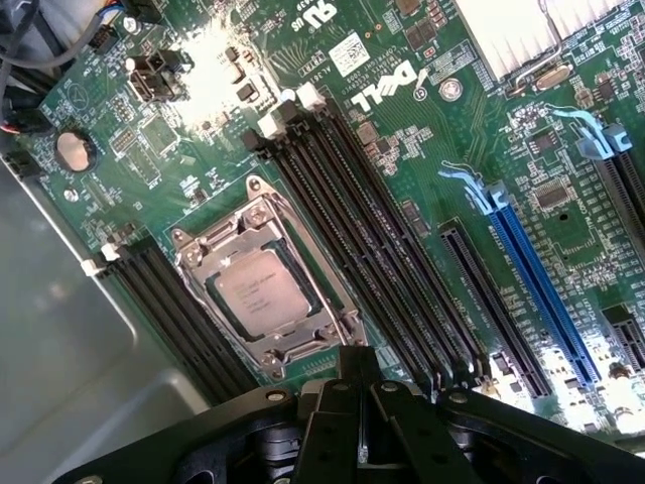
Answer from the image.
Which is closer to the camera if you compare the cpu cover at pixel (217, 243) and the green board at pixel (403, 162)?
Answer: The green board.
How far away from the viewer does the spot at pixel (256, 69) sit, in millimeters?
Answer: Around 167 millimeters.
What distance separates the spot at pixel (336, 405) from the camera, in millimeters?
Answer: Around 98 millimeters.
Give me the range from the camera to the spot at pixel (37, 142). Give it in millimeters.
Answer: Around 214 millimeters.
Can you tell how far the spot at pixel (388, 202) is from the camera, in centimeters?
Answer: Around 16.6 centimeters.
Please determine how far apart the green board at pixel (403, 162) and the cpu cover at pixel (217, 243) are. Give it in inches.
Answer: Around 3.9 inches.
